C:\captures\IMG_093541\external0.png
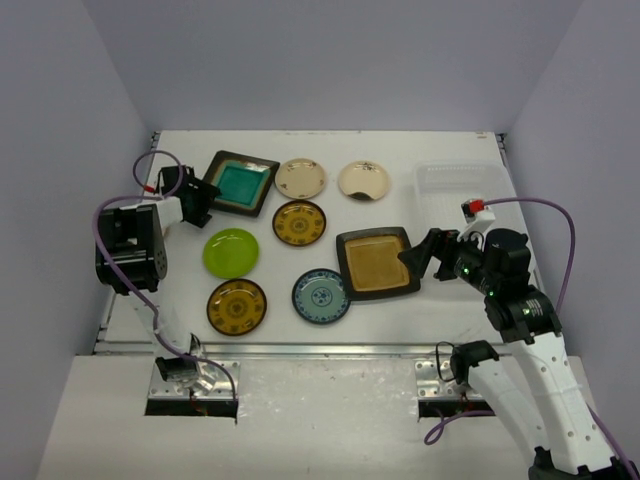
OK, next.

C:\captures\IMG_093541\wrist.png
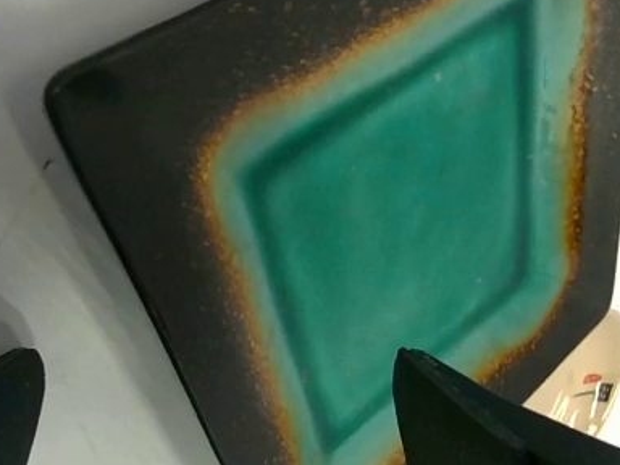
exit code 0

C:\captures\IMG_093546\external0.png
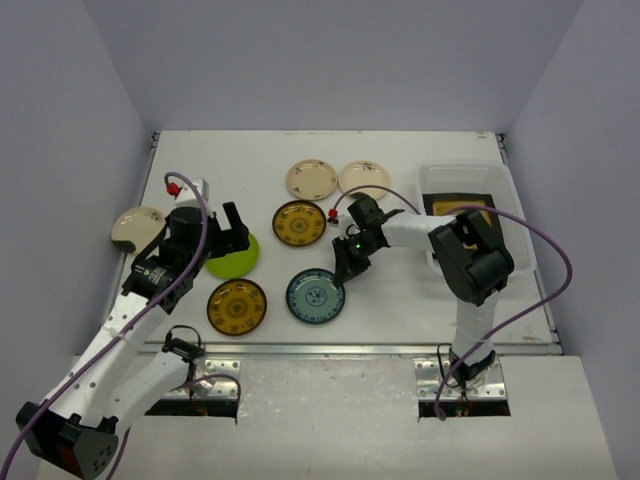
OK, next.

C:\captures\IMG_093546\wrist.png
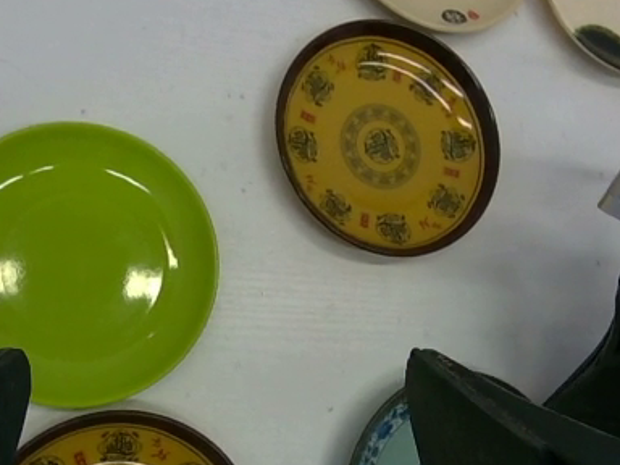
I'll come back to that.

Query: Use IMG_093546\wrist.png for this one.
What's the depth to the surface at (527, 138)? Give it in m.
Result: 0.45 m
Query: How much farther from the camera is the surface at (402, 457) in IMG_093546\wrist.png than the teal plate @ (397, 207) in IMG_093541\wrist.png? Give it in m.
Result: 0.17 m
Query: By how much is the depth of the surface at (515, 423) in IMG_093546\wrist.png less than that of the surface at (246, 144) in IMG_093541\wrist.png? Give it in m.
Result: 0.05 m
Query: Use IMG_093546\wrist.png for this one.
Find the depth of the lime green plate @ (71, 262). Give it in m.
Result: 0.32 m
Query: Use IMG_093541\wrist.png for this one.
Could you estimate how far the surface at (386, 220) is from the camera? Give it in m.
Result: 0.20 m
